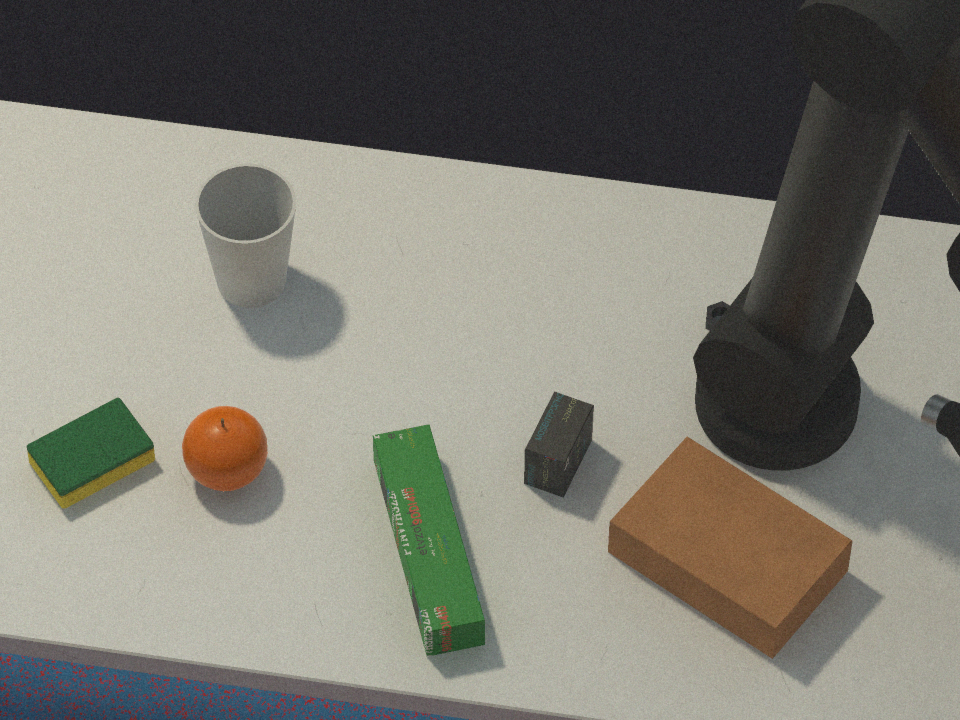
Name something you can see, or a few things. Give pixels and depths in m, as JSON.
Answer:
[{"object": "sponge", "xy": [91, 452], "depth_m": 3.359}]

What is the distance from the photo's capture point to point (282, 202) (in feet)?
11.30

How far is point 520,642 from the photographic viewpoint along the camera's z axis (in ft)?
10.76

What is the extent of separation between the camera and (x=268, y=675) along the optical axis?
326.4 cm

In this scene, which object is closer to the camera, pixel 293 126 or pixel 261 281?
pixel 261 281

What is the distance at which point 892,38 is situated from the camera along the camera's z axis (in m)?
2.86

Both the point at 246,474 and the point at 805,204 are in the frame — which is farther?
the point at 246,474

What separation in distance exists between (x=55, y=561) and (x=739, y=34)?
87.8 centimetres

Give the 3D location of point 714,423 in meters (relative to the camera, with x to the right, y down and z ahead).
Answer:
(0.203, 0.055, 3.372)

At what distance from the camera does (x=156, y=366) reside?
11.301 feet

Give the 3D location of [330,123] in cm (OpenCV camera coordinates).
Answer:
(-15.2, -24.0, 394.4)

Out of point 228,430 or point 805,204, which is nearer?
point 805,204

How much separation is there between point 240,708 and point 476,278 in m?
0.86

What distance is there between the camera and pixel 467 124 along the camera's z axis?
390.9cm

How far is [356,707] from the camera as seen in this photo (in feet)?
13.74

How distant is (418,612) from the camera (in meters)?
3.27

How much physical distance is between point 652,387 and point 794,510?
0.670 ft

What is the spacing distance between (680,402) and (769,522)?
0.18 meters
